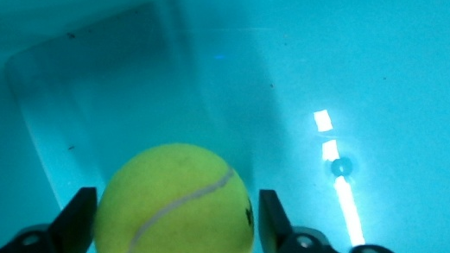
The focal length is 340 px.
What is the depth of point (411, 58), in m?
0.157
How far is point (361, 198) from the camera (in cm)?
16.7
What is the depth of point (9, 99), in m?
0.174
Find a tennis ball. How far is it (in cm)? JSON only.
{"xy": [174, 224], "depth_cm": 11.4}
